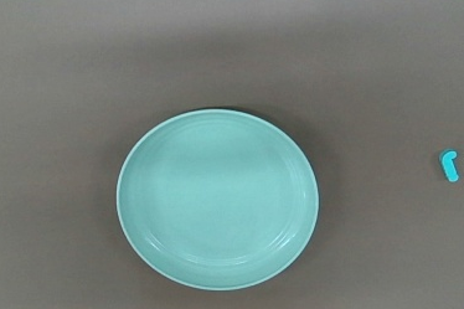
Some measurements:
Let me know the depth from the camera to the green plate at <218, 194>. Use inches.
19 in

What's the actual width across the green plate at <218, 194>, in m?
0.20 m

